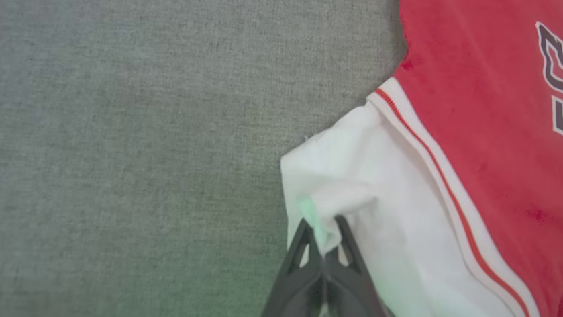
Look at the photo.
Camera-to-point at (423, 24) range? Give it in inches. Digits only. 6.4
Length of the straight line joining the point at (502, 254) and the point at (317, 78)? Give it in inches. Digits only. 4.4
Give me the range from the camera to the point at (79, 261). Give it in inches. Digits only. 5.3
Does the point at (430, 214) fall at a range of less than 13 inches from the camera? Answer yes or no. yes
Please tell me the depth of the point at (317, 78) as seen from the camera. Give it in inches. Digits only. 6.1
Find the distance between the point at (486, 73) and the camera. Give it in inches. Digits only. 6.0
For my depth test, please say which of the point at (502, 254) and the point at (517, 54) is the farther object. point at (517, 54)
